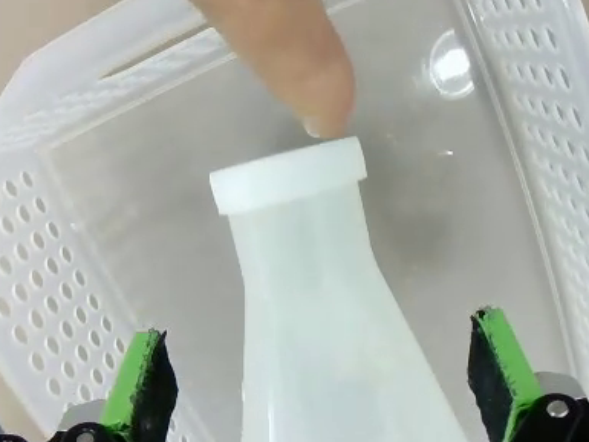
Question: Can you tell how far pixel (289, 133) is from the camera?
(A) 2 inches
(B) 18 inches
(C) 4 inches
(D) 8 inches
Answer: D

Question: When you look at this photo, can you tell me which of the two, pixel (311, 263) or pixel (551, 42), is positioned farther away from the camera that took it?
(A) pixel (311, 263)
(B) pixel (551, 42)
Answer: A

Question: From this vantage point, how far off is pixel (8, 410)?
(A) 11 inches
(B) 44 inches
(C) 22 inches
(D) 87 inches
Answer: A

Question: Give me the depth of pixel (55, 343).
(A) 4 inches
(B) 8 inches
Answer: B

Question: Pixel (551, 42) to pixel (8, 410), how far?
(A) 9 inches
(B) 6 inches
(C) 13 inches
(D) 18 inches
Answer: C

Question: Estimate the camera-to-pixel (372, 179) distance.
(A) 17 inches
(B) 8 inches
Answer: B

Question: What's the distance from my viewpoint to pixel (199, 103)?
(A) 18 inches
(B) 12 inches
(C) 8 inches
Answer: C

